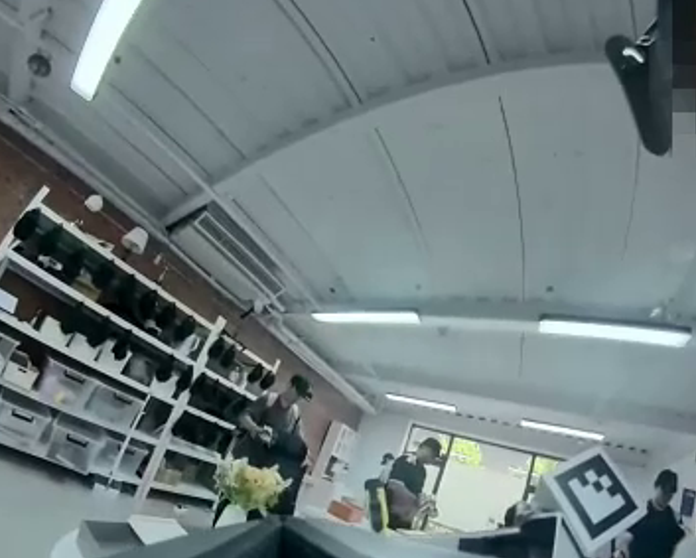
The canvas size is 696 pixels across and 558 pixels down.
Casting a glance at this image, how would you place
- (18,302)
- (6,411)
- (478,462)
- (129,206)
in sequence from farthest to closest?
(478,462) → (129,206) → (18,302) → (6,411)

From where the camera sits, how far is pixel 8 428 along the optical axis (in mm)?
1017

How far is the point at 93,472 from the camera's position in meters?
1.434

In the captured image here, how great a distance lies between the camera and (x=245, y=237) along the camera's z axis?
9.832ft

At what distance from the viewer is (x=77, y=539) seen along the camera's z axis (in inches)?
10.69

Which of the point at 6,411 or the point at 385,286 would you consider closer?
the point at 6,411

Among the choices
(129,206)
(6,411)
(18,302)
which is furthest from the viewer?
(129,206)

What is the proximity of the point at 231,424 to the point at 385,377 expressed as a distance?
9.852 feet

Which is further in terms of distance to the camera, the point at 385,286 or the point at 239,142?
the point at 385,286

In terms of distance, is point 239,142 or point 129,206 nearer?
point 239,142

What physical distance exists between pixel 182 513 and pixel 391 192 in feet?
10.937

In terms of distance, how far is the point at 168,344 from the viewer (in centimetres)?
242.1

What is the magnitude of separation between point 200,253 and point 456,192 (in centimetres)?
254.7

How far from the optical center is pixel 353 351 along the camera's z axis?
4.721 meters

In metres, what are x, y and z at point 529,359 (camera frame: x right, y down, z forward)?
(2.117, 0.801, 3.229)

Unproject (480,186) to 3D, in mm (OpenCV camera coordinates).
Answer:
(859, -621, 1997)

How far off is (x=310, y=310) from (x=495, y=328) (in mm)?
2085

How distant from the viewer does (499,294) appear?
8.865 feet

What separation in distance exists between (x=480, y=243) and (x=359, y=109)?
4.258 ft

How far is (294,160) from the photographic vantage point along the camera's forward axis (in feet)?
7.374

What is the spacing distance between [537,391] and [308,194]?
3780mm

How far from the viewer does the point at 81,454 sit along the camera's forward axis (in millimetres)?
1338

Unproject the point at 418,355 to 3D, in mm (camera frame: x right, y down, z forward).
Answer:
(1013, 1030, 4106)
